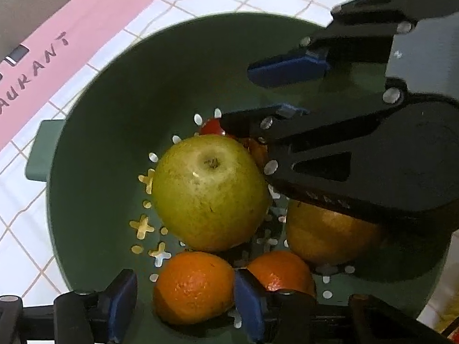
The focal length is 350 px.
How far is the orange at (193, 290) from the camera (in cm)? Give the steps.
Physical size ≈ 3.6 cm
Opposite edges: (193, 251), (193, 323)
Size in the image = 323 − 251 = 72 px
Distance from the camera = focal length × physical size / size in the image = 350 × 3.6 / 72 = 17.5 cm
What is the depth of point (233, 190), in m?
0.159
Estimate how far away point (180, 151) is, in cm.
16.6
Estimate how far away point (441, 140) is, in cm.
8.2
